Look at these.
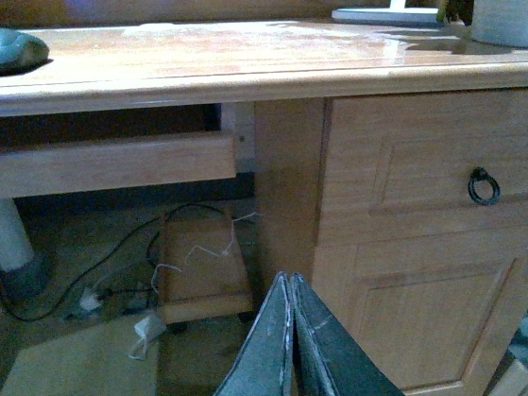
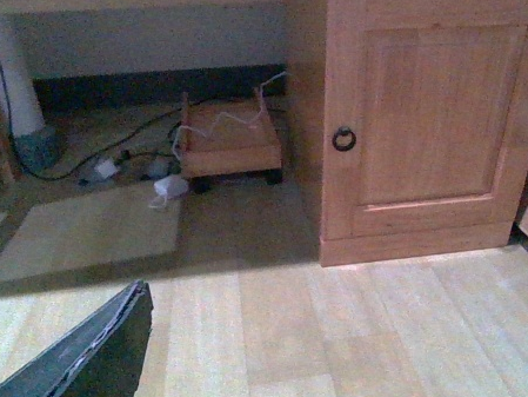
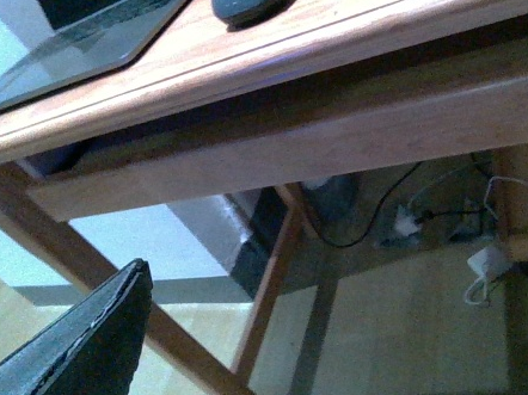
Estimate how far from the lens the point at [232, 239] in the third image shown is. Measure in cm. 120.1 centimeters
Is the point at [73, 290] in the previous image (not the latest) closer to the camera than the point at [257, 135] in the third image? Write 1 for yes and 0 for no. 0
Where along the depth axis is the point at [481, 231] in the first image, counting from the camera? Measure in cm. 53.5 centimeters
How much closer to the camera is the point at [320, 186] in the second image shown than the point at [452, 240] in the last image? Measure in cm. 20.9 centimeters
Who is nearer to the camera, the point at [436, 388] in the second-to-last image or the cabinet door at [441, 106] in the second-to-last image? The point at [436, 388] in the second-to-last image
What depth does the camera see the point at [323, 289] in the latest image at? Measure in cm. 119.0 centimeters
